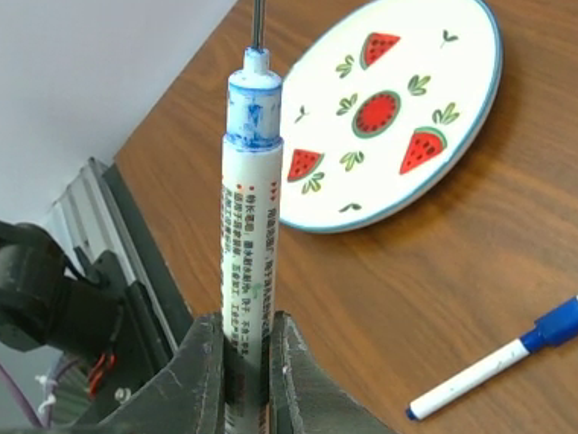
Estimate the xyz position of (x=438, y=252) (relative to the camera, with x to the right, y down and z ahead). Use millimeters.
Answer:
(90, 21, 365)

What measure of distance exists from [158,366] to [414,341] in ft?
0.730

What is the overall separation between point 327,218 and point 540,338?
0.557ft

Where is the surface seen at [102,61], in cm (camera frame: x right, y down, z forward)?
(-22.0, -18.3, 70.5)

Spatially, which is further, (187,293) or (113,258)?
(113,258)

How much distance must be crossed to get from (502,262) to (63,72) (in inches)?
21.94

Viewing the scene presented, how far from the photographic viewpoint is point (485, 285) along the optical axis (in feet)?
1.097

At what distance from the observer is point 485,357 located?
0.306 m

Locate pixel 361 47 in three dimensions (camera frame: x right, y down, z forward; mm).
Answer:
(57, -135, 494)

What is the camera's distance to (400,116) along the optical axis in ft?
1.408

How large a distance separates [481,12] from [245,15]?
333 mm

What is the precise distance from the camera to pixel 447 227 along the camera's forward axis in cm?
36.9

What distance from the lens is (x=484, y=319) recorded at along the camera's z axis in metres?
0.326

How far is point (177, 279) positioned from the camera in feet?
1.731

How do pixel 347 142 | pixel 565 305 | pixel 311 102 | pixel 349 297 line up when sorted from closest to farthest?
pixel 565 305, pixel 349 297, pixel 347 142, pixel 311 102

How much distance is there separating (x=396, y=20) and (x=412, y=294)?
230 mm

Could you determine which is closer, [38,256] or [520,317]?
[520,317]

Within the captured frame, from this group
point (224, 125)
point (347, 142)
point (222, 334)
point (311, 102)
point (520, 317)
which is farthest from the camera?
point (224, 125)

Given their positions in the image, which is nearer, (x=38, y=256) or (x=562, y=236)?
(x=562, y=236)

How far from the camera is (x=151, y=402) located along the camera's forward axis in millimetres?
87

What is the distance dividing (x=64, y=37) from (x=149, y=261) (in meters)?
0.293

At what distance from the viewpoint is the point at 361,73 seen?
1.575ft

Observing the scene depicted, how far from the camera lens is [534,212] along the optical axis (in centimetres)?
33.8
